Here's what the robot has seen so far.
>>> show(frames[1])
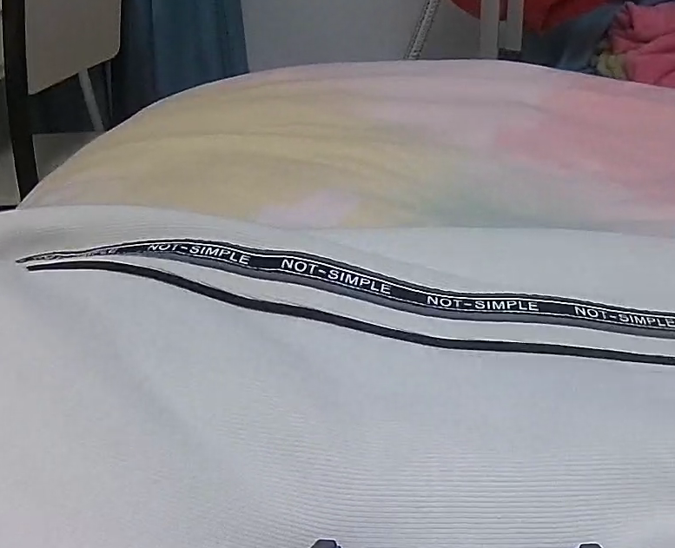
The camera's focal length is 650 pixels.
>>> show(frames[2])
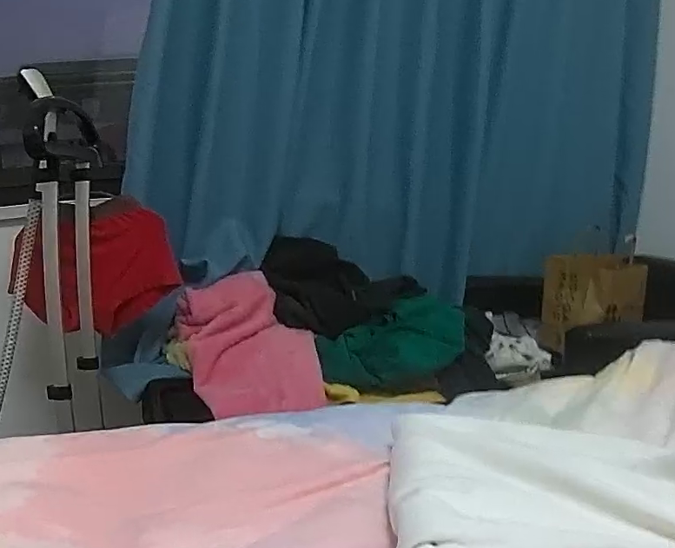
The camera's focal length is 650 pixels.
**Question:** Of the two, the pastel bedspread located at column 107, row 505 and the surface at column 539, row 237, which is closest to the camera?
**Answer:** the pastel bedspread located at column 107, row 505

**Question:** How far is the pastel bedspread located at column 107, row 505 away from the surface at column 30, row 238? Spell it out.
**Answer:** three feet

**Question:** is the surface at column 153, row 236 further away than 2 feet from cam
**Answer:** yes

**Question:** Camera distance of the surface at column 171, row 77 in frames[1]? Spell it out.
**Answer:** six feet

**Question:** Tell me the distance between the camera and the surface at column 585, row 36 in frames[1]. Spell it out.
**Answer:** five feet

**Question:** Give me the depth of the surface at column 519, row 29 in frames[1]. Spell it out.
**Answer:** four feet

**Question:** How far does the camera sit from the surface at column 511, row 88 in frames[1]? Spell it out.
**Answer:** two feet

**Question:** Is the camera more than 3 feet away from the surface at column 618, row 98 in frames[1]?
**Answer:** no

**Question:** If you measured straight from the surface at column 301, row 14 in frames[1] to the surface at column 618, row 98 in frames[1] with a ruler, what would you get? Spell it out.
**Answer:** five feet

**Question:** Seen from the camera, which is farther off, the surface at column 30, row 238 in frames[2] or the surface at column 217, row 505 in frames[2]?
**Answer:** the surface at column 30, row 238 in frames[2]

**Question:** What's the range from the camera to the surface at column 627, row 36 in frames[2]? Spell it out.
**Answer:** six feet

